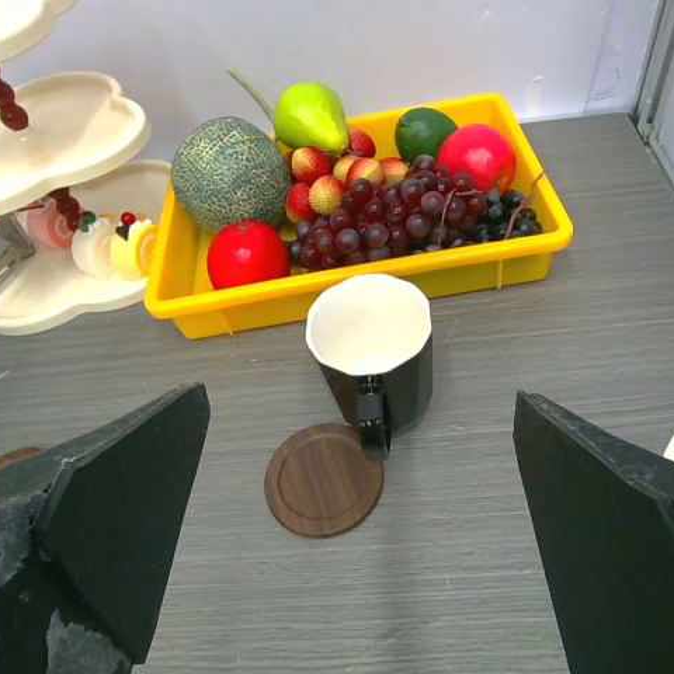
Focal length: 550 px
To avoid the wooden coaster seen at column 323, row 485, the gripper should sidestep right.
The wooden coaster seen at column 323, row 485 is the target; the vertical direction the black mug needs to travel in the image is down.
